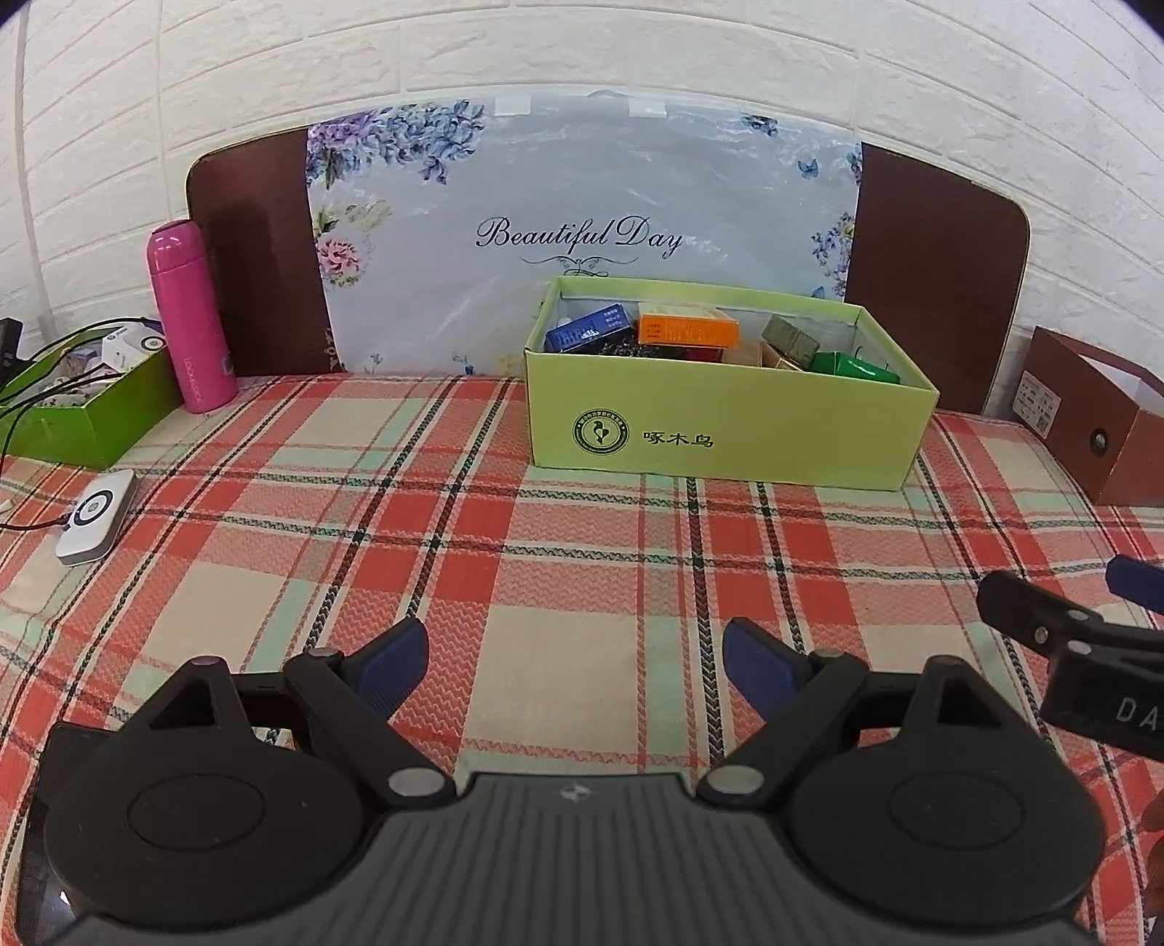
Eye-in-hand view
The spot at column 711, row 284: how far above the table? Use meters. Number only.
0.09
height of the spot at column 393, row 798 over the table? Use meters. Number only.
0.16
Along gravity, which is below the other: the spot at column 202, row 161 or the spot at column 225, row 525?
spot at column 225, row 525
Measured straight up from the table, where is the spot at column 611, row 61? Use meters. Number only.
0.28
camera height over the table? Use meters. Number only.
0.22
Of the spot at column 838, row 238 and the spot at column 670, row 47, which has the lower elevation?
spot at column 838, row 238
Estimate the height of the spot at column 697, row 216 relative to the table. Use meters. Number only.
0.15
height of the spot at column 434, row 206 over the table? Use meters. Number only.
0.15
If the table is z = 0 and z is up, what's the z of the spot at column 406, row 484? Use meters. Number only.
0.00
